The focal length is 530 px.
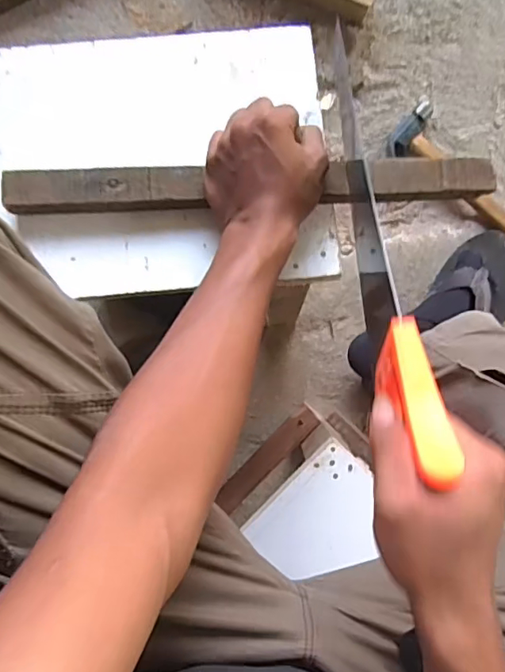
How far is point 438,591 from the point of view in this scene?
0.818ft

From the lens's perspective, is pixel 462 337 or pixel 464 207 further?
pixel 464 207

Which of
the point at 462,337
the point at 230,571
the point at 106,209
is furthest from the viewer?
the point at 462,337

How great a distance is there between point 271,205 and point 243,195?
0.025m

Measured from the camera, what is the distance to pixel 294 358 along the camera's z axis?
0.718 meters

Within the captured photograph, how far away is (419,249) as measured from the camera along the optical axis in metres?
0.715

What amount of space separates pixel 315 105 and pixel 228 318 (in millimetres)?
243

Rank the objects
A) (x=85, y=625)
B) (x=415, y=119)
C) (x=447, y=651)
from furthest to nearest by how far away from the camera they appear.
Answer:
(x=415, y=119), (x=447, y=651), (x=85, y=625)

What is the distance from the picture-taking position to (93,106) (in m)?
0.491

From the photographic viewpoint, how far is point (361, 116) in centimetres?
73.5

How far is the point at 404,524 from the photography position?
249 mm

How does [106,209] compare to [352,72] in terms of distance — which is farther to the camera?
[352,72]

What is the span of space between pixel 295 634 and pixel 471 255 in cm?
50.3

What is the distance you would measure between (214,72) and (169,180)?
0.375 ft

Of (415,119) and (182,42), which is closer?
(182,42)

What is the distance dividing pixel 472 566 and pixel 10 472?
0.810 feet

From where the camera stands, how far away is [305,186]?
1.359 feet

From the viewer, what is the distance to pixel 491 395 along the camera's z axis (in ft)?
1.618

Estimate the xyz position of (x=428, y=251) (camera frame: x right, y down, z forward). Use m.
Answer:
(0.240, -0.113, 0.712)

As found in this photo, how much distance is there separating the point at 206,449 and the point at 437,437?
12.7 centimetres

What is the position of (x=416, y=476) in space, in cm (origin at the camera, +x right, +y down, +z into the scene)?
(8.3, 7.1, 25.6)

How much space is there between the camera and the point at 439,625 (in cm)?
25.0

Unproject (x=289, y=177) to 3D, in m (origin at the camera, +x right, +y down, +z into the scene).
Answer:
(0.029, -0.117, 0.405)
